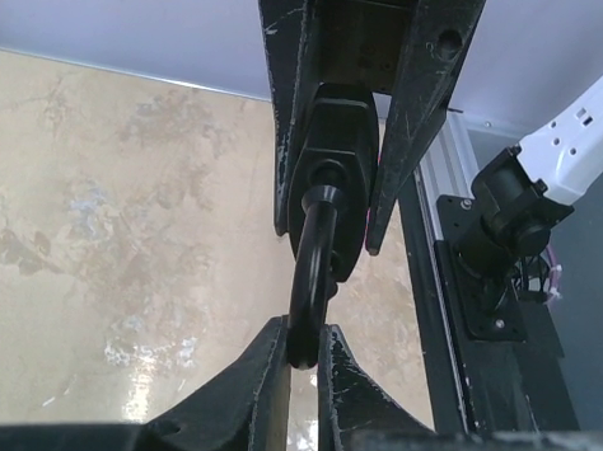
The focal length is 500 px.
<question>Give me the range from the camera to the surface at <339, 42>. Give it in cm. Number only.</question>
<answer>18</answer>
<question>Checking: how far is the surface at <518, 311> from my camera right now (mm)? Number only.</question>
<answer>527</answer>
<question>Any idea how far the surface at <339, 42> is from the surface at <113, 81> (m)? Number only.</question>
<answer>0.53</answer>
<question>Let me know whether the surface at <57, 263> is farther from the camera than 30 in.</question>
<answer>No</answer>
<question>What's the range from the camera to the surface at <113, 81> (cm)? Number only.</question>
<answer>64</answer>
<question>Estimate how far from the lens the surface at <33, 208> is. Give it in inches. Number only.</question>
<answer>19</answer>
